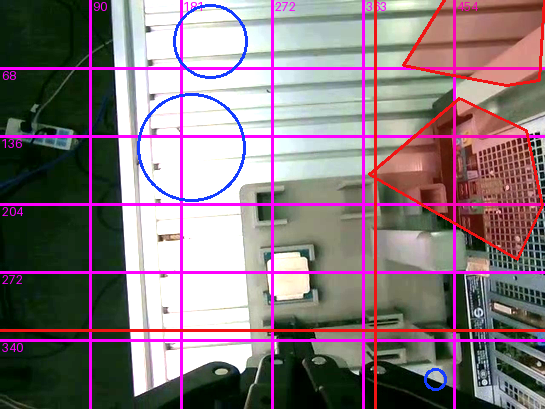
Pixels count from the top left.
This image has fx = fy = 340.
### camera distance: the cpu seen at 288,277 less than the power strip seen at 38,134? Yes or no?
yes

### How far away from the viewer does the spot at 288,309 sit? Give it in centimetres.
approx. 36.3 centimeters

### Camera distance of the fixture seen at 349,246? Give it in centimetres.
approx. 36.9 centimeters

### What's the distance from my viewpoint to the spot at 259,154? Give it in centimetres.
approx. 37.7 centimeters

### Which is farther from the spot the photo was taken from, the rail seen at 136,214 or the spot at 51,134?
the spot at 51,134

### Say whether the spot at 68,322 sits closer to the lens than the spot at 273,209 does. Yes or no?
no

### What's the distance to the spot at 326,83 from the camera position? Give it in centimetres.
approx. 38.3 centimeters

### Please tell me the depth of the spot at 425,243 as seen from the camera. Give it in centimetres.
approx. 23.7 centimeters

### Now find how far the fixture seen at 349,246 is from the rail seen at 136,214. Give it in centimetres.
approx. 23.7 centimeters

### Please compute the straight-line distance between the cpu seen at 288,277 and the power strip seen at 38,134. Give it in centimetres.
approx. 119.3 centimeters

